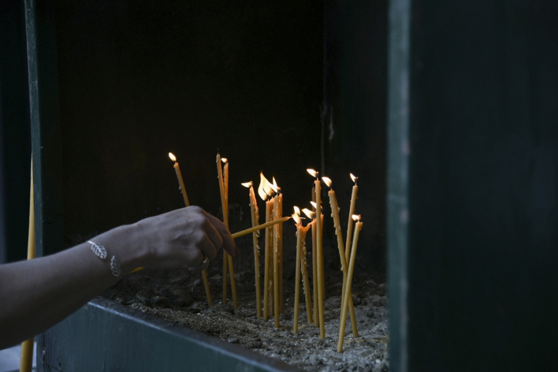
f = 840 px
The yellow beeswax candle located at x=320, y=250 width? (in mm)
8

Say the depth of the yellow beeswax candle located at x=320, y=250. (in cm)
106.2

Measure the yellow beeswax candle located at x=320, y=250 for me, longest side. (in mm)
212

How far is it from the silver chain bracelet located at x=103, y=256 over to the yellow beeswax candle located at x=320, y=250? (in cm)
28.2

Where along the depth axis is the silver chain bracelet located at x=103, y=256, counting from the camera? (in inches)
36.3

